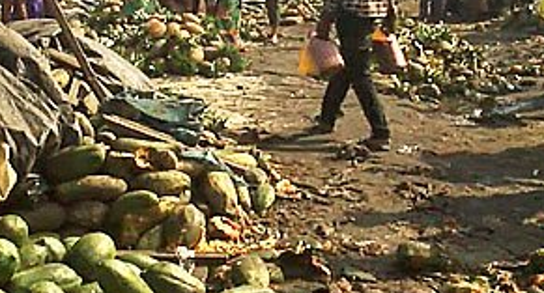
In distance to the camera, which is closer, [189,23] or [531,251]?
[531,251]

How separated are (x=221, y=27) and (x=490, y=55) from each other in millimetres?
3953

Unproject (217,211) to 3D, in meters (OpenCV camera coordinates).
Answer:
(-0.31, 0.38, 6.14)

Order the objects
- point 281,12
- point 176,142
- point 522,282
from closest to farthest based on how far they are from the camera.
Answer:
point 522,282 → point 176,142 → point 281,12

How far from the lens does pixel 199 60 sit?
38.2 feet

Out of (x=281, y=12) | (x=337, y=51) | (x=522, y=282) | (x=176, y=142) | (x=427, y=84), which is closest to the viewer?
(x=522, y=282)

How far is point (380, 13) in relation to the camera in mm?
8159

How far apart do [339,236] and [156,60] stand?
5.83 m

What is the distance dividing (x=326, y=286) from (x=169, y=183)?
1094 millimetres

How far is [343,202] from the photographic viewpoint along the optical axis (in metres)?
6.97

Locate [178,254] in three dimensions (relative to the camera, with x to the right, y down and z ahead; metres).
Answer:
(-0.46, 0.54, 5.30)

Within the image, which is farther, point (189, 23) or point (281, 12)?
point (281, 12)

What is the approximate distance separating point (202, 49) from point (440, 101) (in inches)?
107

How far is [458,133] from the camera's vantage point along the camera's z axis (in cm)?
950

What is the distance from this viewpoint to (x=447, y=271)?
5.61 meters

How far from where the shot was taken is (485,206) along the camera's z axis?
706 centimetres

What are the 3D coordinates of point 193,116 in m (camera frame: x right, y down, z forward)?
(-0.54, -0.20, 7.29)

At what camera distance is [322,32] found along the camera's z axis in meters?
8.33

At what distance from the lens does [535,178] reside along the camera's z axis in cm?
793

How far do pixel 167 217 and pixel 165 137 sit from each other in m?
1.09

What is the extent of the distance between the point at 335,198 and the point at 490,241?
1181 mm

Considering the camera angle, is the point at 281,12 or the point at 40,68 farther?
the point at 281,12

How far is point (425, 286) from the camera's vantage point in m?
5.45
